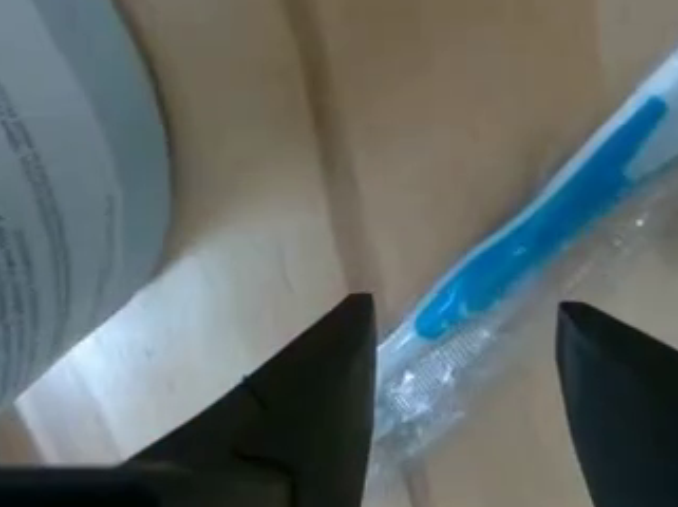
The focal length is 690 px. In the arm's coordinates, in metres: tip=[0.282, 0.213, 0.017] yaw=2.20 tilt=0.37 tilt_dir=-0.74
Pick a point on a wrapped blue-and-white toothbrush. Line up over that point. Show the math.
Wrapped blue-and-white toothbrush: at (611, 161)
Where the gripper would land: (470, 321)
Gap right in the picture: about 0.018 m
Gap up in the picture: about 0.030 m
Picture right, in the arm's axes = (cos(yaw), sin(yaw)) = (cos(2.20), sin(2.20)) = (-0.589, 0.808)
Picture up, in the arm's axes = (-sin(yaw), cos(yaw)) = (-0.808, -0.589)
Move = gap right * picture right + gap up * picture up = 0.018 * (-0.589, 0.808) + 0.030 * (-0.808, -0.589) = (-0.035, -0.003) m
New position = tip + move = (0.282, 0.213) + (-0.035, -0.003) = (0.247, 0.210) m
Distance to move = sqrt((-0.035)^2 + (-0.003)^2) = 0.035 m
Already lined up (within 0.02 m)? 0.035 >= 0.02, so no
